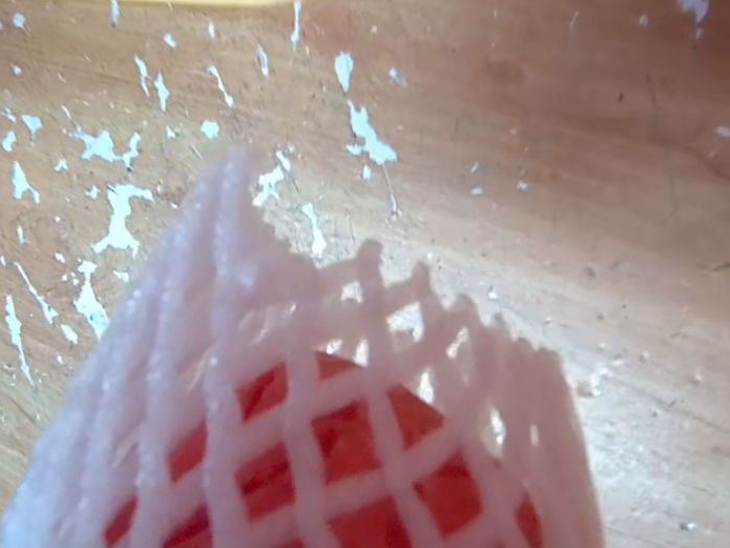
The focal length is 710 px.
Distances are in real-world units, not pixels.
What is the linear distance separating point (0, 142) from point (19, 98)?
0.022 m

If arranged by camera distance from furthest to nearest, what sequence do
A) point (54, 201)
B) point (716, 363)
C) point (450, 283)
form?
1. point (54, 201)
2. point (450, 283)
3. point (716, 363)

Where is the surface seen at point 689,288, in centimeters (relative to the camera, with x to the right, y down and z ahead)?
(8.1, 0.3, 18.8)

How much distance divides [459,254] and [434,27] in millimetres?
60

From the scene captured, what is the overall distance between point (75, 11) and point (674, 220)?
0.661 ft

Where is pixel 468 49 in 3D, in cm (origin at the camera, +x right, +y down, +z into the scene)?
(2.7, -5.7, 19.3)

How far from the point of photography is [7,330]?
0.964 ft

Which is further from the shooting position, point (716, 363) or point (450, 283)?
point (450, 283)

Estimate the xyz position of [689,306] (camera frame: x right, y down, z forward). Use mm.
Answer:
(82, 7, 190)

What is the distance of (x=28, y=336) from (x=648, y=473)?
23.9 centimetres

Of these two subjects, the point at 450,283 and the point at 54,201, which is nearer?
the point at 450,283

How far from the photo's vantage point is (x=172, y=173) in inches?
9.42

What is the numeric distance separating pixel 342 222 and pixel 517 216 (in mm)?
53

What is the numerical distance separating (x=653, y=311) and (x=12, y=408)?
264mm

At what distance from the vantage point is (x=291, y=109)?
0.217 m

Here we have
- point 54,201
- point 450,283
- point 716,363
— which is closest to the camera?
point 716,363

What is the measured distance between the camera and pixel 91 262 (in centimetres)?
26.5

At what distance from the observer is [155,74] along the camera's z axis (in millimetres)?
232

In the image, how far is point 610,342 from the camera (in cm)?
20.0

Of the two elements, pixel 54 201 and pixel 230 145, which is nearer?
pixel 230 145

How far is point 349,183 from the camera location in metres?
0.216

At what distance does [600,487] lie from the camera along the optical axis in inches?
8.33

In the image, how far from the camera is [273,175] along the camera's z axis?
0.739 ft
